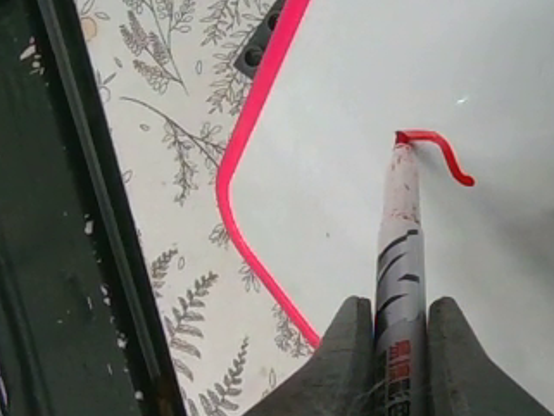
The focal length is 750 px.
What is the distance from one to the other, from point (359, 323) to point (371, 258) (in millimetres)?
100

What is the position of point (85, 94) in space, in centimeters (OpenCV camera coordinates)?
(-7.8, -4.8, 33.2)

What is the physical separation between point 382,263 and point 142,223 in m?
0.186

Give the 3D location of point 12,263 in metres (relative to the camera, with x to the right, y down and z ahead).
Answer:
(-0.109, 0.024, 0.338)

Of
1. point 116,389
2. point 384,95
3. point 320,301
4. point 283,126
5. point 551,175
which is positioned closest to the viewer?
point 551,175

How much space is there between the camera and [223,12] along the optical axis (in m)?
0.311

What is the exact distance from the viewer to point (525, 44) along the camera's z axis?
0.506 feet

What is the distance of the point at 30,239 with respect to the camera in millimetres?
336

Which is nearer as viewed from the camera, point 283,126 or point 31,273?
point 283,126

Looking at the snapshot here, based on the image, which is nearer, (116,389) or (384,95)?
(384,95)

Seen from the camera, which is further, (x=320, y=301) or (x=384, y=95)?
(x=320, y=301)

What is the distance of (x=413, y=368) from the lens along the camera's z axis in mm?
109

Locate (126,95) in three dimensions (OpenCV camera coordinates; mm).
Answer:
(-60, -46, 325)

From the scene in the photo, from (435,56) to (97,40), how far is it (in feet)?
0.651

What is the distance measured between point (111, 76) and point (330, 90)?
154mm

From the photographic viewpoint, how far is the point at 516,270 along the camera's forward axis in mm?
189

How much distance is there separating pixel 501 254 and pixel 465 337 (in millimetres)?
84

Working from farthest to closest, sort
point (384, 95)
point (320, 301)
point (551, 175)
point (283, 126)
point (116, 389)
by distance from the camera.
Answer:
1. point (116, 389)
2. point (320, 301)
3. point (283, 126)
4. point (384, 95)
5. point (551, 175)

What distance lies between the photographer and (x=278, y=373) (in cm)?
29.7

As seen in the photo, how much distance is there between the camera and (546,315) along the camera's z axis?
190mm

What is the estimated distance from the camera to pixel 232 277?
12.02 inches

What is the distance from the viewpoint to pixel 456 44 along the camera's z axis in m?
0.164
